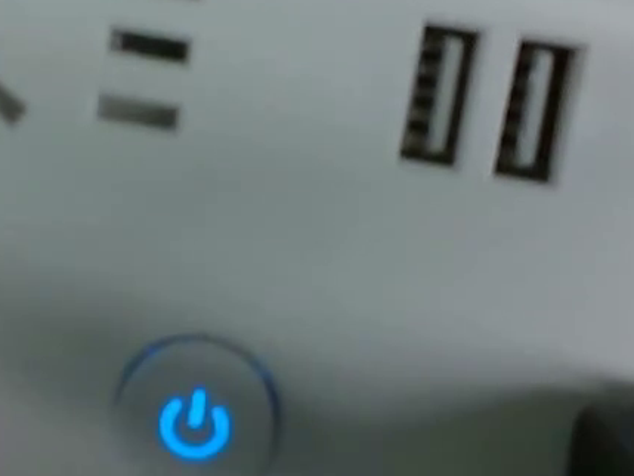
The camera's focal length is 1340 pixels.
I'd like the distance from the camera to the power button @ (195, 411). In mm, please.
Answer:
Roughly 126mm
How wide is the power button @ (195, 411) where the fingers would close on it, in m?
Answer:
Roughly 0.015m
